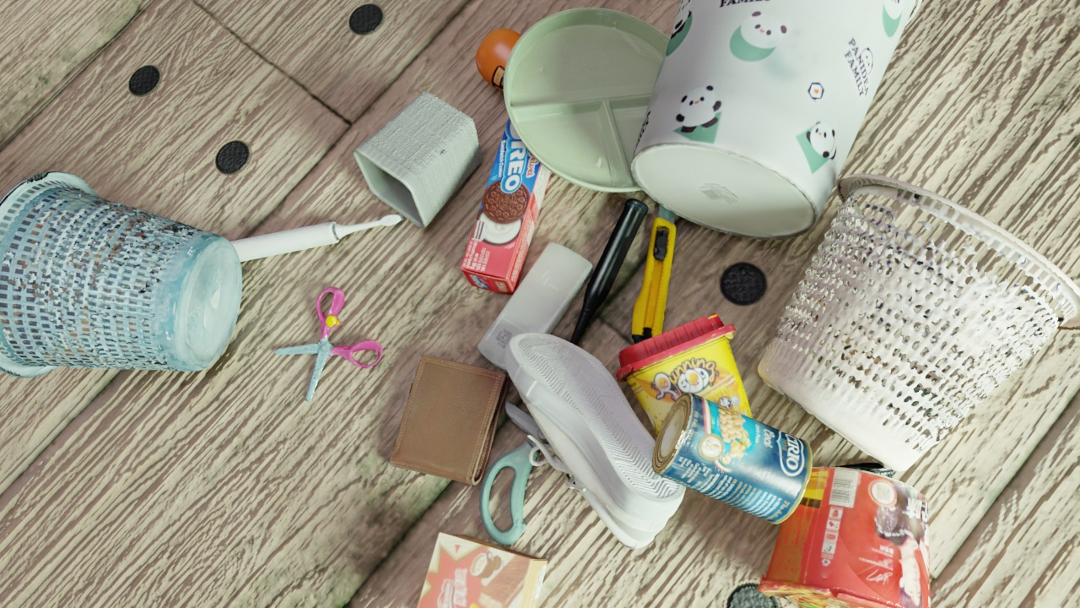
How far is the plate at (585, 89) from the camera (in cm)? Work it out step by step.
Edges: (589, 8), (589, 189)
Real size across the line of sight ~ 20.0 cm
Size in the image = 189 - 8 = 181 px
Focal length ~ 770 px
Distance = focal length * real size / size in the image = 770 * 20.0 / 181 = 85.1 cm
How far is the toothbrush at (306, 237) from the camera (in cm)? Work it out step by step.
Edges: (236, 251), (402, 219)
Real size across the line of sight ~ 19.8 cm
Size in the image = sqrt((402 - 236)**2 + (251 - 219)**2) = 169 px
Distance = focal length * real size / size in the image = 770 * 19.8 / 169 = 90.2 cm
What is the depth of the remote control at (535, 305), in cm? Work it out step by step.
Edges: (573, 251), (494, 365)
Real size across the line of sight ~ 15.0 cm
Size in the image = sqrt((573 - 494)**2 + (365 - 251)**2) = 139 px
Distance = focal length * real size / size in the image = 770 * 15.0 / 139 = 83.1 cm
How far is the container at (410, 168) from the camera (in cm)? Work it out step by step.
Edges: (457, 109), (380, 200)
Real size across the line of sight ~ 13.5 cm
Size in the image = sqrt((457 - 380)**2 + (200 - 109)**2) = 119 px
Distance = focal length * real size / size in the image = 770 * 13.5 / 119 = 87.4 cm
